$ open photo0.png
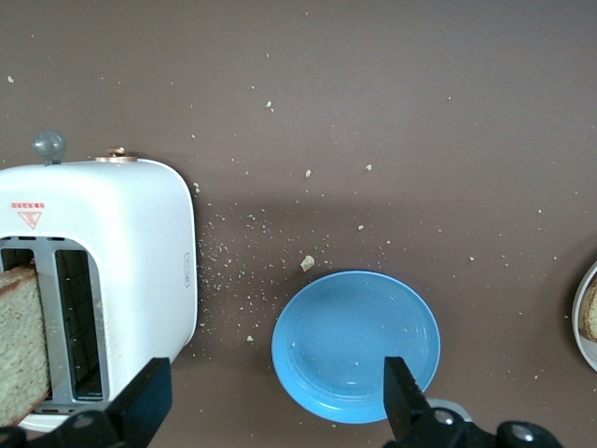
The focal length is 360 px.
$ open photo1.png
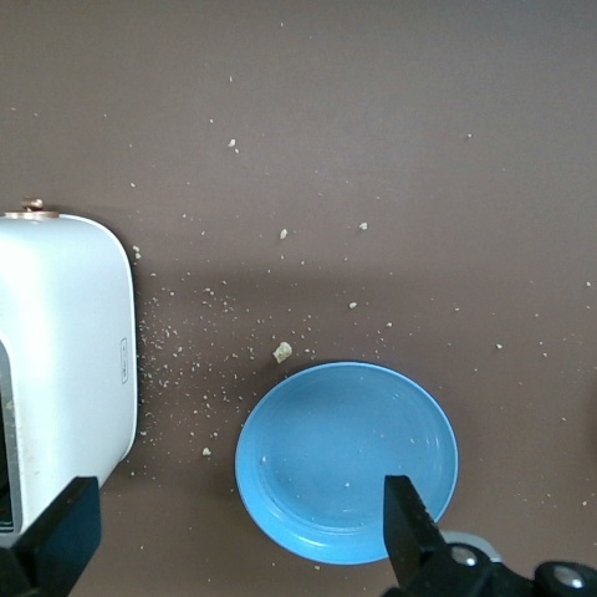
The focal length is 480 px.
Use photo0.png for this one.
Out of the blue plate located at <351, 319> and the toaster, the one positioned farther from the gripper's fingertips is the blue plate.
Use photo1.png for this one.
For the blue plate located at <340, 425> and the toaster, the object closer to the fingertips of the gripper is the toaster.
